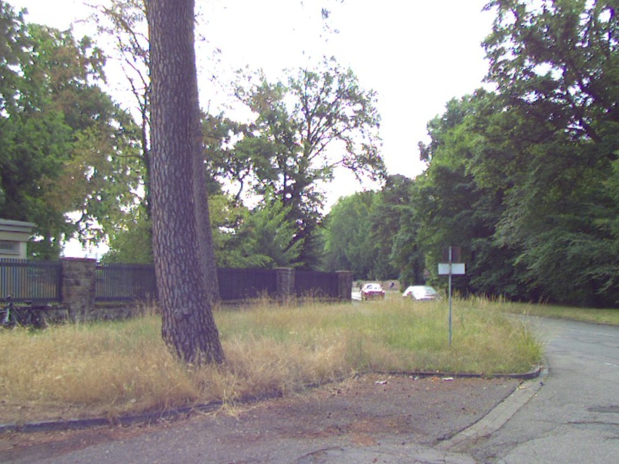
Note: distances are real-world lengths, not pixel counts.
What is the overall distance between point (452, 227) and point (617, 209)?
20.2 m

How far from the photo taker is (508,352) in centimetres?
1231

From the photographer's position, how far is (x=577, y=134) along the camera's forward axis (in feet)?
135

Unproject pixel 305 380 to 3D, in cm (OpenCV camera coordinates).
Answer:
(-7, 200, 910)

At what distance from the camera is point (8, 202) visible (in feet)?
104

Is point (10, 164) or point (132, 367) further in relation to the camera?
point (10, 164)

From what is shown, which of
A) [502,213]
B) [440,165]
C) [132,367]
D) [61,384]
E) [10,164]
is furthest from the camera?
[440,165]

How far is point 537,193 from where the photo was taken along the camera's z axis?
120ft

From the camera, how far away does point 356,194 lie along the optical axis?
69160 millimetres

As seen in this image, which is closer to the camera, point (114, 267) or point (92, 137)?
point (114, 267)

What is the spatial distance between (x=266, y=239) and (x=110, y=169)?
13.0 metres

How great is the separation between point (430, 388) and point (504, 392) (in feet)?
3.56

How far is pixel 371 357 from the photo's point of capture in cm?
1154

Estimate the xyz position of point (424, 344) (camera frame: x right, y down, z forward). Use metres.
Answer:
(2.12, 2.04, 12.40)

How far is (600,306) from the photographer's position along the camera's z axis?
112 ft

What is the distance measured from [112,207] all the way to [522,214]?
27.6 metres

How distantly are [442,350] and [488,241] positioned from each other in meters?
36.7

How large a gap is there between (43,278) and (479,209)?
120 feet

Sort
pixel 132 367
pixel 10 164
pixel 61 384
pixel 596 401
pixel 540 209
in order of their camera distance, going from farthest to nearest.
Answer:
pixel 540 209 > pixel 10 164 > pixel 596 401 > pixel 132 367 > pixel 61 384

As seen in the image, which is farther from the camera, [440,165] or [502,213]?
[440,165]

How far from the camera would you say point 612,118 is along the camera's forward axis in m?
34.6

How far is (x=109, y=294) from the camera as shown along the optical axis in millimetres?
21661

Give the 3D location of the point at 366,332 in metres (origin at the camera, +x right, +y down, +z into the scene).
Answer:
(1.22, 2.14, 14.44)
